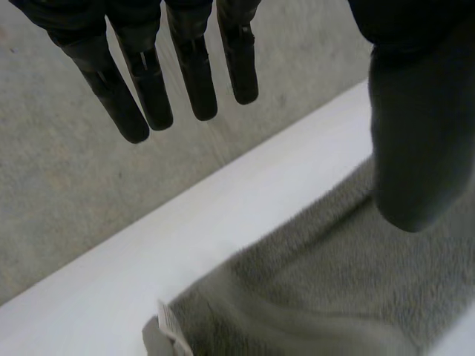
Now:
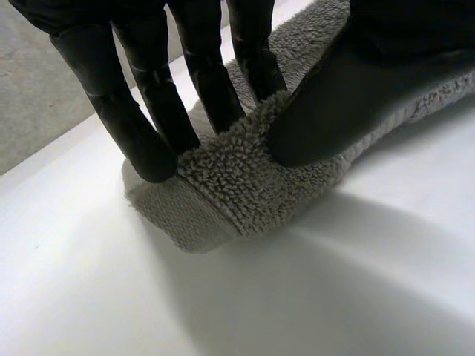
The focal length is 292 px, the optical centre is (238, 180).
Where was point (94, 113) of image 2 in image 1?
[187, 190]
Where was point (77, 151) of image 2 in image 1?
[184, 233]
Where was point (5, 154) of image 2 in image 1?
[115, 221]
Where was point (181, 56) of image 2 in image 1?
[262, 144]
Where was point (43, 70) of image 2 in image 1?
[154, 155]
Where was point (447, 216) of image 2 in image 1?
out of view
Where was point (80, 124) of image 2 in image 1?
[175, 199]
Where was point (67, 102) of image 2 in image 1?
[167, 180]
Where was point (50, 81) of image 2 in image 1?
[158, 164]
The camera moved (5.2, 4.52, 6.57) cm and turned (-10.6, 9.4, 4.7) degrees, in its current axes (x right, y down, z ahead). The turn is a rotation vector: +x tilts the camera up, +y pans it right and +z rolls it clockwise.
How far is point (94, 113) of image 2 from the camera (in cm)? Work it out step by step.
In image 1: (187, 190)
Lens distortion: small
With the camera's turn undone = (187, 190) rotated by (10.6, -9.4, -4.7) degrees = (134, 141)
Parallax in x = 134 - 94 = 40 px
Pixels from centre = 134 - 238 = -104 px
Depth = (focal length * move right - pixels from centre * move ahead) / parallax = (292 * 5.2 - (-104) * 6.57) / 40 = (1518.4 - (-683.28)) / 40 = 2201.68 / 40 = 55.0 cm
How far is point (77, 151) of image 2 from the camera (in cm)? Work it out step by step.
In image 1: (184, 233)
Lens distortion: small
With the camera's turn undone = (184, 233) rotated by (10.6, -9.4, -4.7) degrees = (136, 186)
Parallax in x = 136 - 77 = 59 px
Pixels from centre = 136 - 238 = -102 px
Depth = (focal length * move right - pixels from centre * move ahead) / parallax = (292 * 5.2 - (-102) * 6.57) / 59 = (1518.4 - (-670.14)) / 59 = 2188.54 / 59 = 37.1 cm
